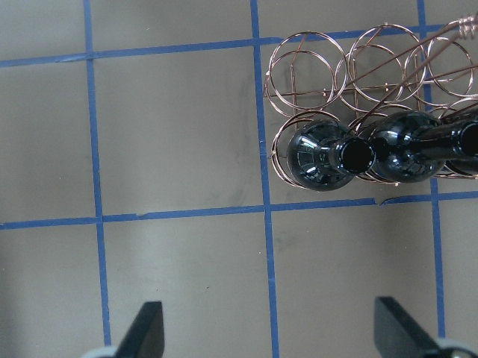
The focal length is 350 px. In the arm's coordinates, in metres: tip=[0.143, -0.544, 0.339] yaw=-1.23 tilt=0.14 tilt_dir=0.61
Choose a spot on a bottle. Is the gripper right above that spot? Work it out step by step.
Bottle: at (326, 156)
Going straight down, the gripper lands at: (259, 230)
Offset right in the picture ≈ 0.053 m
Offset up in the picture ≈ 0.082 m
Picture right, in the arm's axes = (cos(yaw), sin(yaw)) = (cos(-1.23), sin(-1.23)) = (0.334, -0.942)
Picture up, in the arm's axes = (-sin(yaw), cos(yaw)) = (0.942, 0.334)
Move = offset right · picture right + offset up · picture up = 0.053 · (0.334, -0.942) + 0.082 · (0.942, 0.334) = (0.095, -0.023) m
Target = tip + move = (0.143, -0.544) + (0.095, -0.023) = (0.238, -0.567) m
Distance to move = √(0.095² + (-0.023)²) = 0.098 m
Lined up (within 0.02 m)? 0.098 ≥ 0.02, so no
